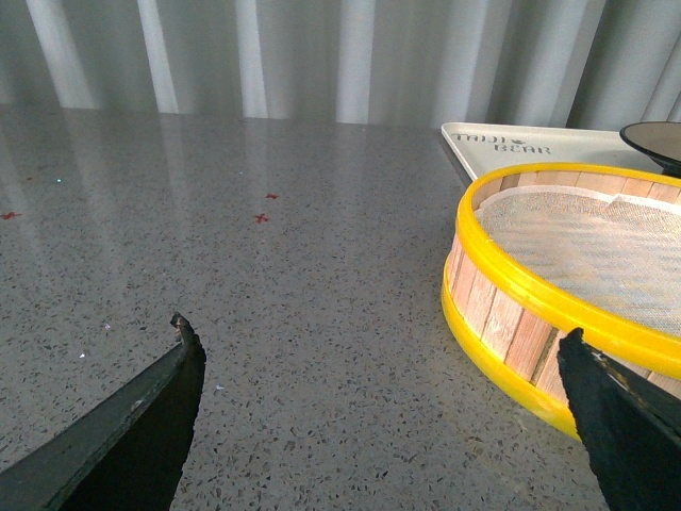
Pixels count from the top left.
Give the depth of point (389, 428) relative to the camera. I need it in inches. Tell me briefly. Depth: 7.9 in.
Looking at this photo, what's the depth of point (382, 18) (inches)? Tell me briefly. Around 23.5 in.
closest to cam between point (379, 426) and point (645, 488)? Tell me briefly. Closer: point (645, 488)
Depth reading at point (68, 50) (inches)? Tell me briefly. About 24.7 in from the camera.
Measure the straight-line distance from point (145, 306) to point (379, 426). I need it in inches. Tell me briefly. They're about 6.6 in apart.
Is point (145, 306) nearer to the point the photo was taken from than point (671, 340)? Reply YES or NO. NO.
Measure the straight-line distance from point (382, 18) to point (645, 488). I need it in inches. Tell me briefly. 25.5 in or so.
